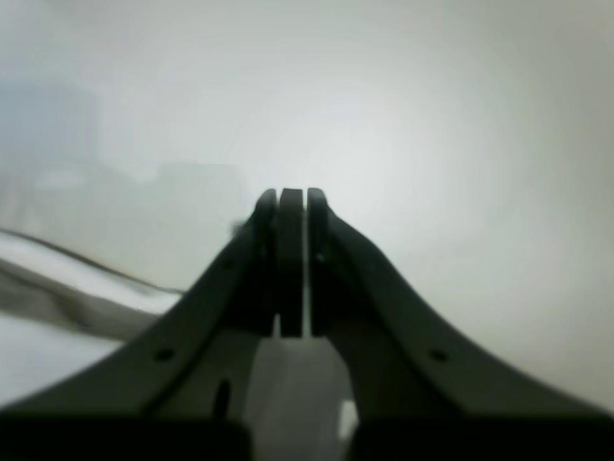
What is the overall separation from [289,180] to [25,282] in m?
0.12

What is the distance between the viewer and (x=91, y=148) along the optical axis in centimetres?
15.2

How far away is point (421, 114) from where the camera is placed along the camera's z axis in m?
0.15

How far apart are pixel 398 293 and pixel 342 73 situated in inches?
4.31

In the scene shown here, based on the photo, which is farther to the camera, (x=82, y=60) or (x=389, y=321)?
(x=82, y=60)

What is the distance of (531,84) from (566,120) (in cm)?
2.2

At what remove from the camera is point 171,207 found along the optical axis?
15.3cm

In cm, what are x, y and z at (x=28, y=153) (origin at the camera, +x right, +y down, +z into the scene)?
(-11.8, -3.3, 15.3)

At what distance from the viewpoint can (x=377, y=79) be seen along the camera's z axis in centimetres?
14.8

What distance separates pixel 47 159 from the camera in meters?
0.15

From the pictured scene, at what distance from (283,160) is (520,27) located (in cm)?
11.6

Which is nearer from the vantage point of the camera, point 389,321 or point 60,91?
point 389,321

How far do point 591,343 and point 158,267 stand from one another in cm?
19.8

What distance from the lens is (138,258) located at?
15.5 cm

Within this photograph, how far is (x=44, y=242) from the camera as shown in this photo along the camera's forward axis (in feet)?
0.51

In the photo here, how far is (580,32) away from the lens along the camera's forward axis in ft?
0.48

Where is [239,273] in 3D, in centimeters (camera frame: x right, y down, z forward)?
(-1.5, 1.0, 8.0)

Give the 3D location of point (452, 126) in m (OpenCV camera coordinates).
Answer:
(0.063, -0.045, 0.148)

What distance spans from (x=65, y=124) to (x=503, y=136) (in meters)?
0.19

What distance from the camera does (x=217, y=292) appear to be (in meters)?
0.07
